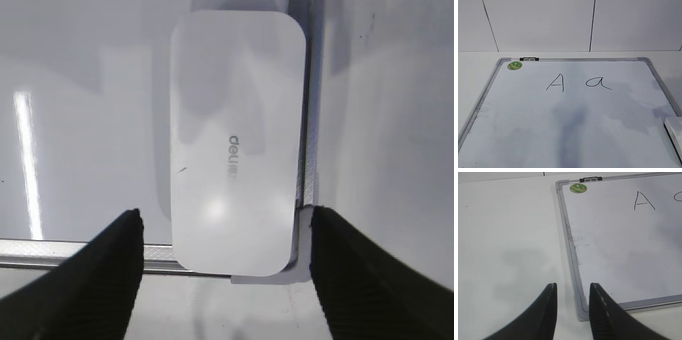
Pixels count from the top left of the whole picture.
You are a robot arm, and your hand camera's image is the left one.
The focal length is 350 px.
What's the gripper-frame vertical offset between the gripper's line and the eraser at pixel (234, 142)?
Shift 1.3 centimeters up to line up.
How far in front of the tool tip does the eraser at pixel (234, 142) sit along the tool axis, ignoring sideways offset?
5.0 centimeters more.
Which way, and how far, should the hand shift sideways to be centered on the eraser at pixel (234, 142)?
Approximately 0.5 centimeters right.
